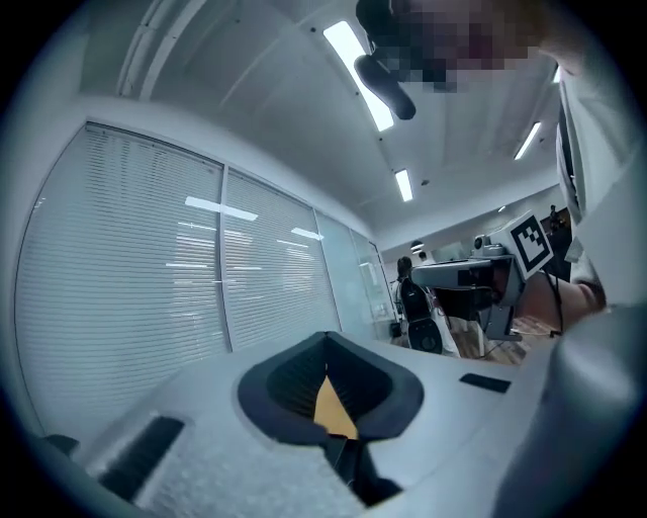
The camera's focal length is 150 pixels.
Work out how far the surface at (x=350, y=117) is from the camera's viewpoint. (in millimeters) 1792 millimeters
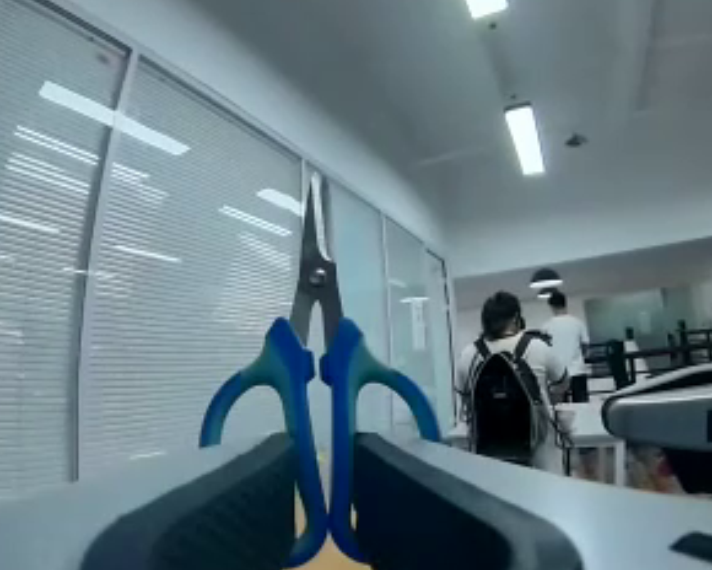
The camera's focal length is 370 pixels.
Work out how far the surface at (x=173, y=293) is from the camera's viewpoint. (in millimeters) 1222 millimeters
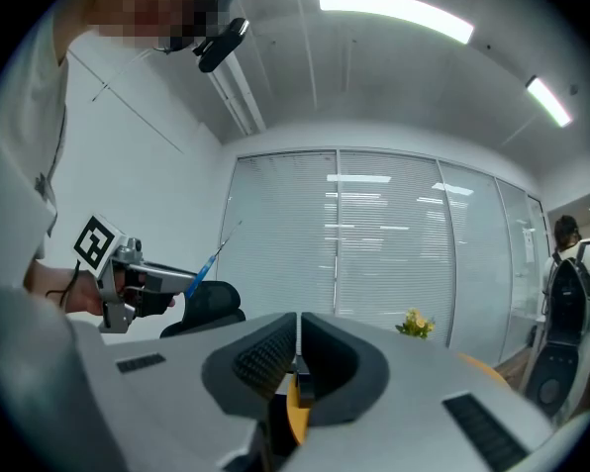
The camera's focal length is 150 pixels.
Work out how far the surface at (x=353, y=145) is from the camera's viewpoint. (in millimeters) 1297 millimeters
